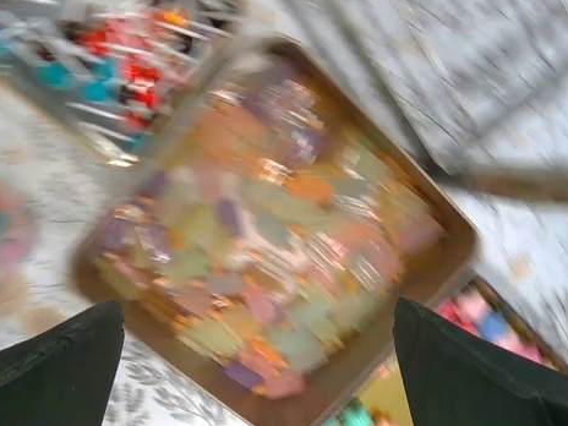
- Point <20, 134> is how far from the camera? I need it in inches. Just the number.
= 11.5
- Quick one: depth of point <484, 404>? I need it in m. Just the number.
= 0.088
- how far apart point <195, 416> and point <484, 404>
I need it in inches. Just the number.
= 11.7
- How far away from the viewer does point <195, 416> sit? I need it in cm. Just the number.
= 34.3
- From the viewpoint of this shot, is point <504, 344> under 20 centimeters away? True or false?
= False
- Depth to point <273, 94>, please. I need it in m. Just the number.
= 0.298
